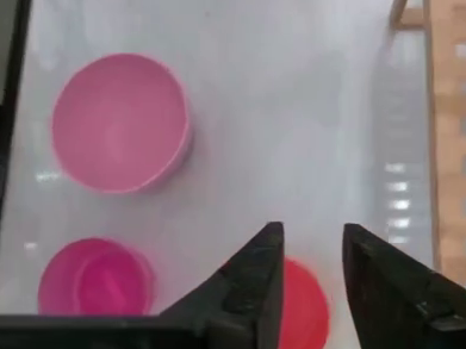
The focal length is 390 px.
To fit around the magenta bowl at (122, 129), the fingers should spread 5.6 inches.
